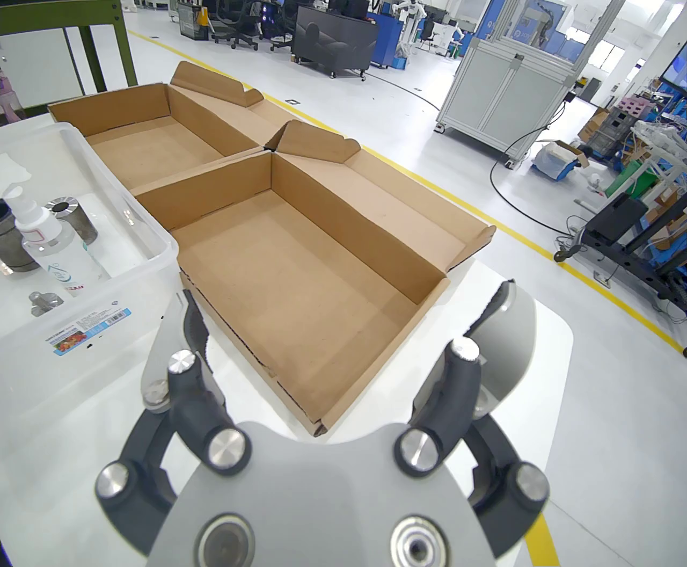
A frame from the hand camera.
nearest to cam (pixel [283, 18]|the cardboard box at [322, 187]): the cardboard box at [322, 187]
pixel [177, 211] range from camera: 34.7 centimeters
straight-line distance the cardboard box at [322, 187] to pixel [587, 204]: 322.8 centimeters
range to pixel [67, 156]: 33.0 centimeters
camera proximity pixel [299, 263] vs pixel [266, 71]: pixel [299, 263]
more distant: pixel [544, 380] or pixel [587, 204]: pixel [587, 204]
